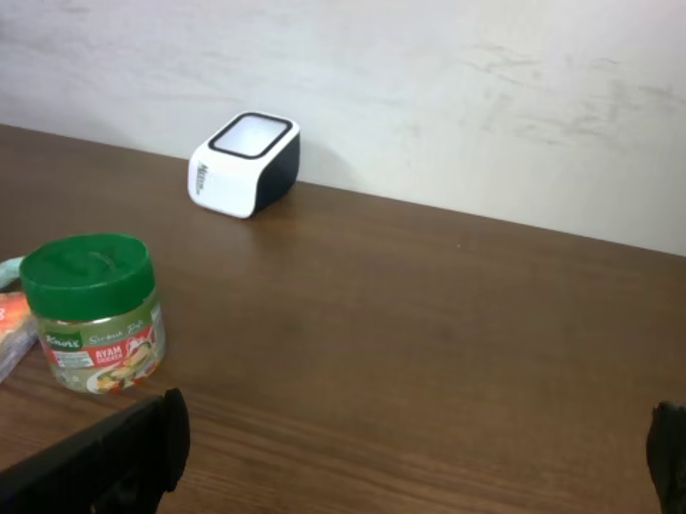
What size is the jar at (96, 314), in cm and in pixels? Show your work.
Physical size ≈ 10.0 cm
Endpoints: (77, 236), (116, 390)
Apparent size = √((116 - 77)² + (390 - 236)²) = 159 px
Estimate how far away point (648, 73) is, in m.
0.521
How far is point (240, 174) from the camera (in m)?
0.504
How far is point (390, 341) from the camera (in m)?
0.379
